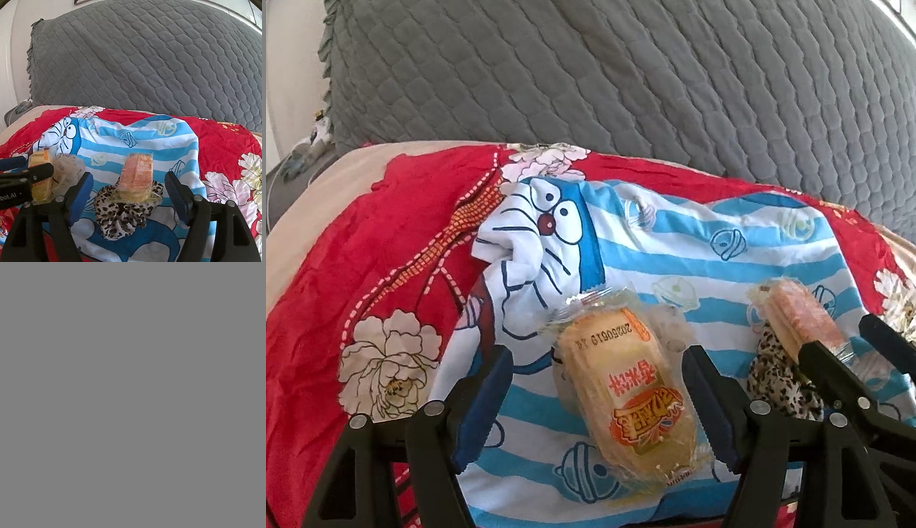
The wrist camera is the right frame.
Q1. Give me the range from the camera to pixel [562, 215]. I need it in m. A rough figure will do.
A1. 0.20m or so.

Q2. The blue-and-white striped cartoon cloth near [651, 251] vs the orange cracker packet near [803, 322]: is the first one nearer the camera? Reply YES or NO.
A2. NO.

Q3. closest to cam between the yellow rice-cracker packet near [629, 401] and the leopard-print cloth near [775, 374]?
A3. The yellow rice-cracker packet.

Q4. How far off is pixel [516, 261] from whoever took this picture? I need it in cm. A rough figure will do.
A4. It's about 16cm away.

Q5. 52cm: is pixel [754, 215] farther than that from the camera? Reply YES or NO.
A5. NO.

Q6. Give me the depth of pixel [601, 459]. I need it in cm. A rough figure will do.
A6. 12cm.

